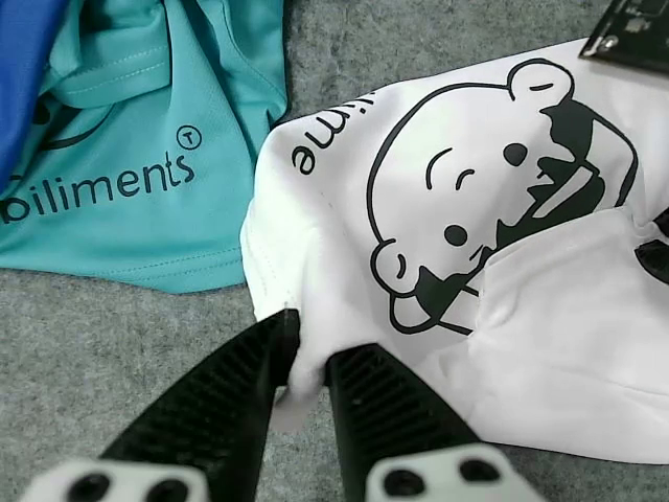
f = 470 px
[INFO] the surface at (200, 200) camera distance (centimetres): 24
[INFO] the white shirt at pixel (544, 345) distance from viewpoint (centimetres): 23
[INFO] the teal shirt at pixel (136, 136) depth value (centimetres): 24
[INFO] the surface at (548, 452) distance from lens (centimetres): 23
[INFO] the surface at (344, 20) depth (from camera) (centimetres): 25
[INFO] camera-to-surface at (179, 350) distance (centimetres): 24
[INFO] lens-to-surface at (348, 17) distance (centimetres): 25
